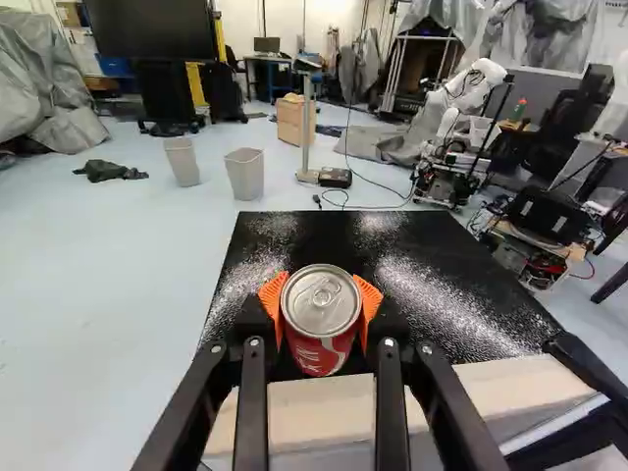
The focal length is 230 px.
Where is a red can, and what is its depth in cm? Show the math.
Position in the image: (321, 296)
Endpoints: (286, 320), (356, 320)
Span in the image = 356 − 286 = 70 px
Real span ≈ 4.8 cm
Depth = focal length × real span ÷ span in the image = 230 × 4.8 ÷ 70 = 15.8 cm
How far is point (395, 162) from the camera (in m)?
3.116
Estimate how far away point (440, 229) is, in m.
0.485
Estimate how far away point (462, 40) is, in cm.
365.6
